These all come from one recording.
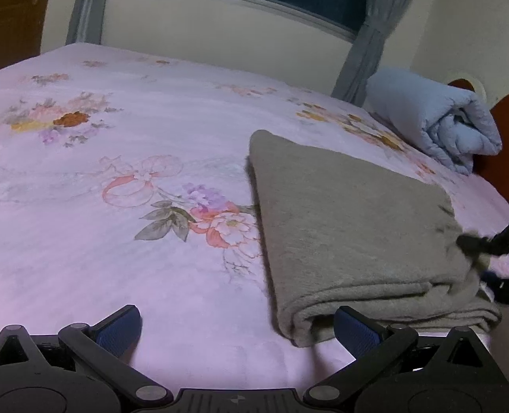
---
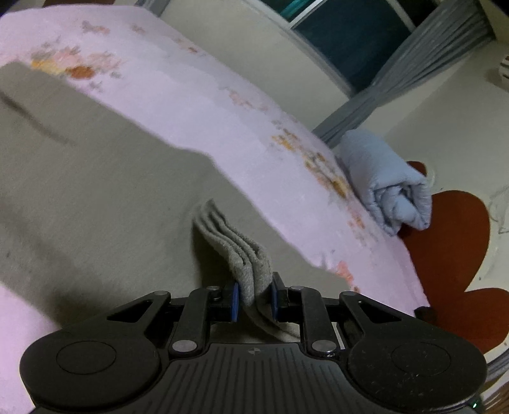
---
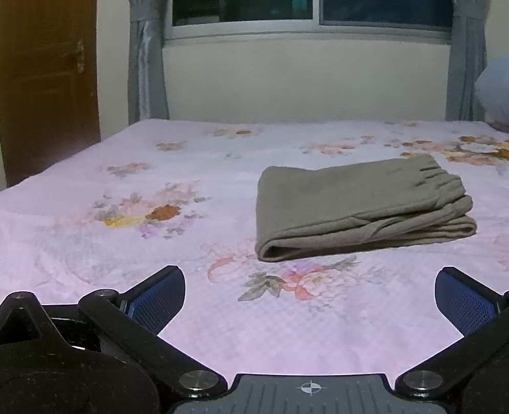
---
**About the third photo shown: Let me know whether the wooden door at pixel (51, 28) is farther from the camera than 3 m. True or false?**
False

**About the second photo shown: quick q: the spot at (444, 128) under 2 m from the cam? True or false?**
True

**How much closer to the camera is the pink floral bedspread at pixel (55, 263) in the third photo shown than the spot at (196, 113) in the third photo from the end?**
0.073 m

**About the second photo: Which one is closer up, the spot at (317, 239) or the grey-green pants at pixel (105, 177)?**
The grey-green pants at pixel (105, 177)

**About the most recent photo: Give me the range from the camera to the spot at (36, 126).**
2.027 m

